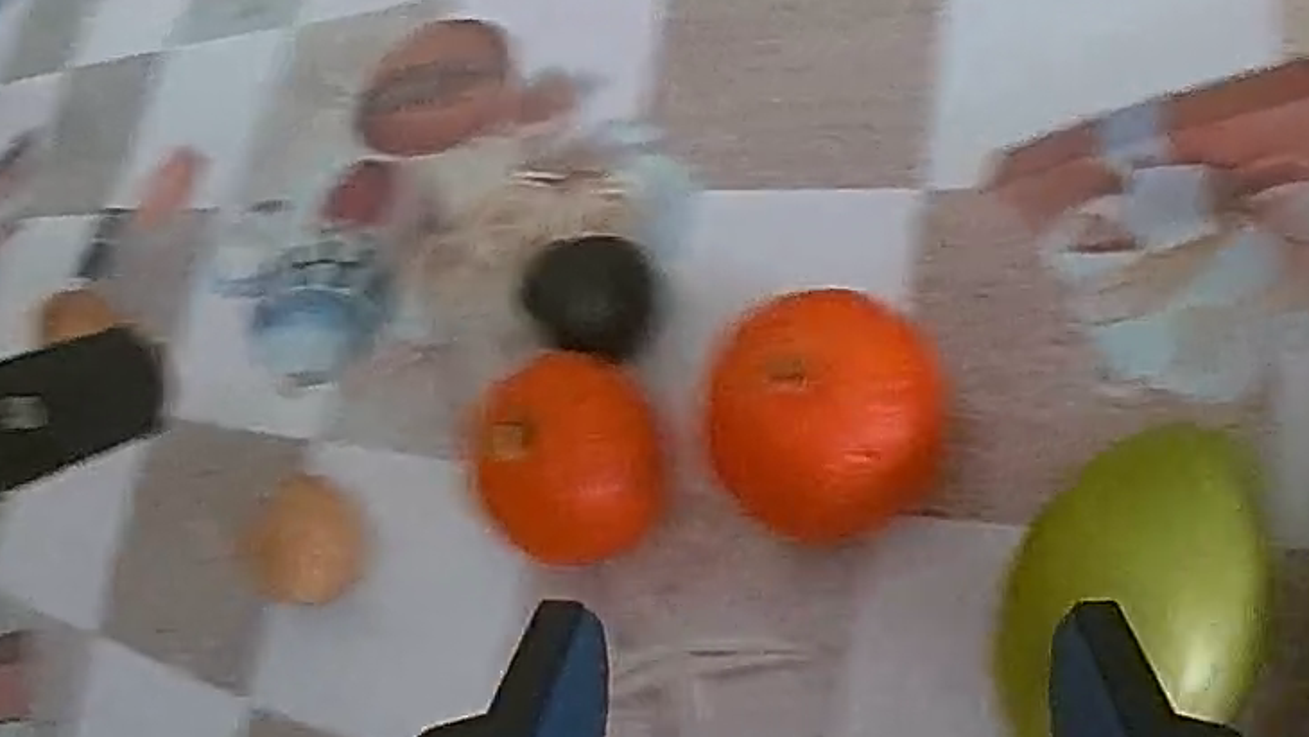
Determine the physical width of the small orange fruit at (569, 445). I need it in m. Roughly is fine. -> 0.03 m
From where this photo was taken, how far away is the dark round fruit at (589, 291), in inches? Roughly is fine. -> 8 in
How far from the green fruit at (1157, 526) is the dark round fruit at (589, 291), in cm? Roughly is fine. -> 11 cm
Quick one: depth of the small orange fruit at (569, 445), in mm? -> 177 mm
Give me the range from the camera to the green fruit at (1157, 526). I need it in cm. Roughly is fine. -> 14 cm
